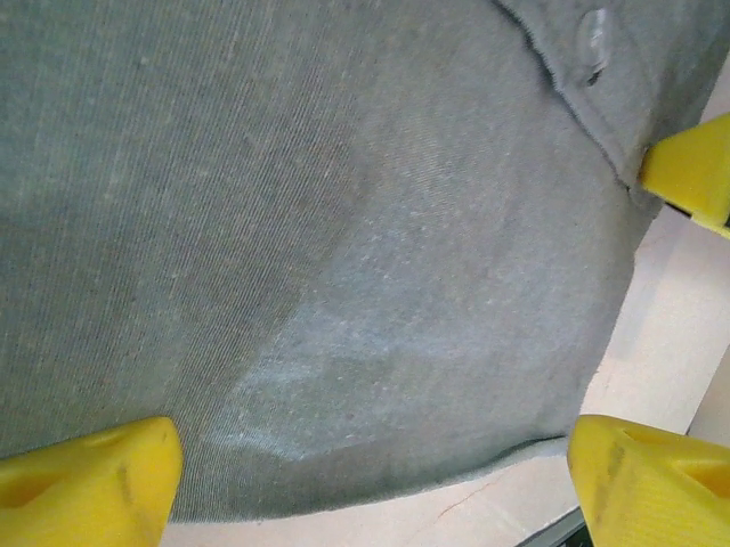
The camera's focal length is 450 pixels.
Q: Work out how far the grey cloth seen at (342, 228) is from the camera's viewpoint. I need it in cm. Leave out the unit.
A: 10.8
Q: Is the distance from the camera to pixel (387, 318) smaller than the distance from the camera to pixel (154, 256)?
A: Nope
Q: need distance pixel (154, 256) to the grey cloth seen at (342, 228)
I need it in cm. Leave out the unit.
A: 4.2
